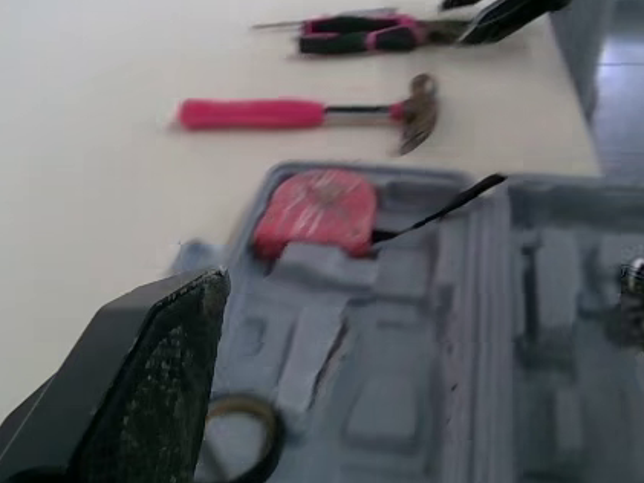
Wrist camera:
Query: How far off is the surface at [426, 25] from whoever took this picture?
Result: Around 47.2cm.
Query: Taking depth into account, what's the distance between the surface at [367, 272] and the surface at [355, 424]?
Result: Around 7.6cm.
Query: What's the distance from my viewpoint to the surface at [355, 424]?
Result: Around 22.4cm.
